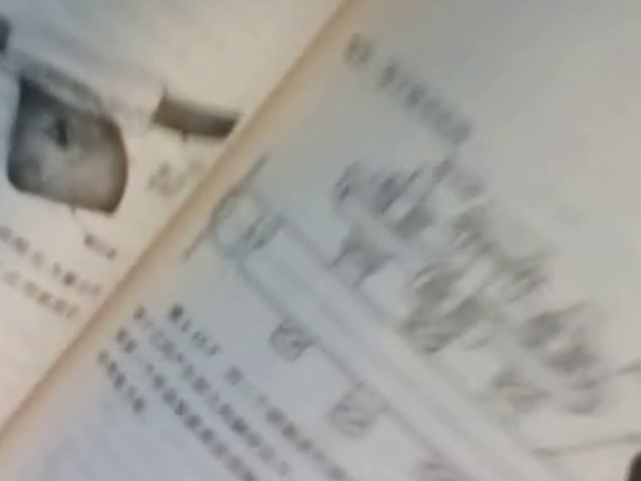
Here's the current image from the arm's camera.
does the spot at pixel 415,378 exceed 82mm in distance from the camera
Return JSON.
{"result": true}
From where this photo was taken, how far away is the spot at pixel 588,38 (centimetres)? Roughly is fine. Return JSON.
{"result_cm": 19}
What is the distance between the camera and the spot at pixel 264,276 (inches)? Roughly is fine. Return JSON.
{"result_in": 8}
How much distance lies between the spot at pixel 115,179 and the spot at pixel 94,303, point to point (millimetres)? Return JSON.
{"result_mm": 24}
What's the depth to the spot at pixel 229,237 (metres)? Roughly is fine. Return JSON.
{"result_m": 0.21}
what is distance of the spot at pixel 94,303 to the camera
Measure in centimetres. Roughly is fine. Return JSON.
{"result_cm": 21}
